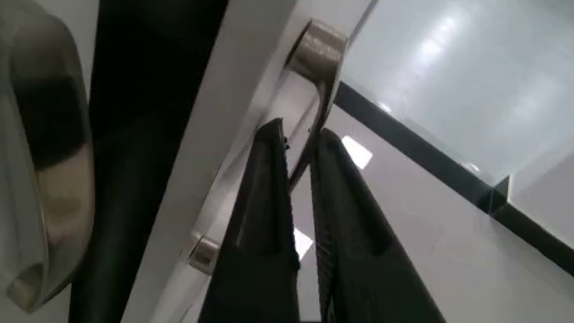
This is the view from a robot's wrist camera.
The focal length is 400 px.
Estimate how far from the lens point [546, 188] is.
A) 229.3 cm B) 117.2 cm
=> B) 117.2 cm
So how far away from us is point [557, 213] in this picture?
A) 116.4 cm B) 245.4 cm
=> A) 116.4 cm
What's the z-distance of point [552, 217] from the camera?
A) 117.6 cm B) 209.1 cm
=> A) 117.6 cm
